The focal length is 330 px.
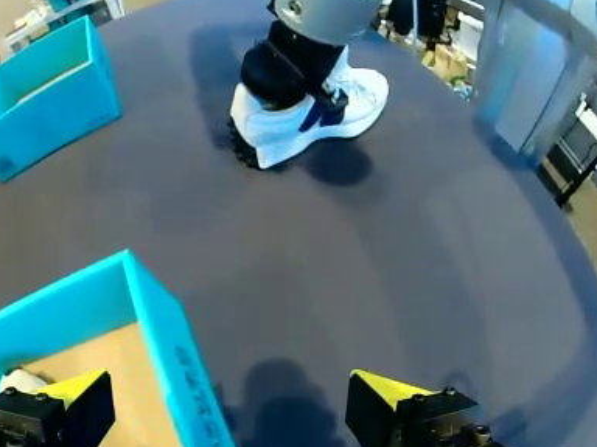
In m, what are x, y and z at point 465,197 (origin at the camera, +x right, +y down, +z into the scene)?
(0.261, -0.043, 0.464)

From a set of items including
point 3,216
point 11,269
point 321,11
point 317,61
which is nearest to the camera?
point 321,11

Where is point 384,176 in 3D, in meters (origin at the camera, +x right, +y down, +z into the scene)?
(0.130, -0.071, 0.477)

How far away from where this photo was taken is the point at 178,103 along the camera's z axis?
56.6 centimetres

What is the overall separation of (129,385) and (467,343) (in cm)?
40.9

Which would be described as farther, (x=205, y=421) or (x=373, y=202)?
(x=373, y=202)

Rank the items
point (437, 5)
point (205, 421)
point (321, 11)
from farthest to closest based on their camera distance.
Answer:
point (437, 5), point (321, 11), point (205, 421)

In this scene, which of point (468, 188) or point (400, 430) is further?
point (468, 188)

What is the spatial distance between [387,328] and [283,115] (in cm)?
29.6

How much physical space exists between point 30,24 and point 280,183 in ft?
7.23

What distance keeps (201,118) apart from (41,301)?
0.41 m

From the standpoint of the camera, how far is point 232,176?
0.47 meters

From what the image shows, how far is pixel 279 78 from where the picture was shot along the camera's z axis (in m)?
0.33

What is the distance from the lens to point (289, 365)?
33.8 cm

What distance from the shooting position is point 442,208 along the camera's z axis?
17.76 inches

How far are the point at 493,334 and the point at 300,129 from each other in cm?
38.2

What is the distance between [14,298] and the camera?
354mm

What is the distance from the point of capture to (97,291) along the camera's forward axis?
0.857ft

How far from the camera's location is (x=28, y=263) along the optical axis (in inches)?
15.22

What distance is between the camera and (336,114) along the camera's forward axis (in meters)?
0.47

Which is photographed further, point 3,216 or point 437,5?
point 437,5

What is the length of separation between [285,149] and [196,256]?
0.20 metres

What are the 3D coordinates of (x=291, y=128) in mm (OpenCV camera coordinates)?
(-6, -132, 445)
